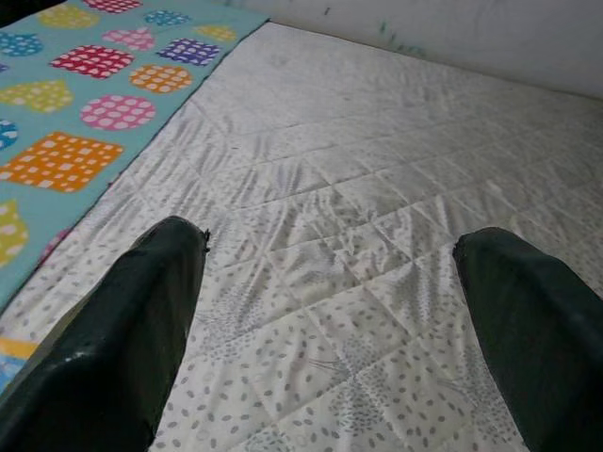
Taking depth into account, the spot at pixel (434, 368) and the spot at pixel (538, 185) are 21 inches apart.
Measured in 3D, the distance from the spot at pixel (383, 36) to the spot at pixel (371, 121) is 21 inches.
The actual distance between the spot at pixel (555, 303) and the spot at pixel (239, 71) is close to 37 inches.
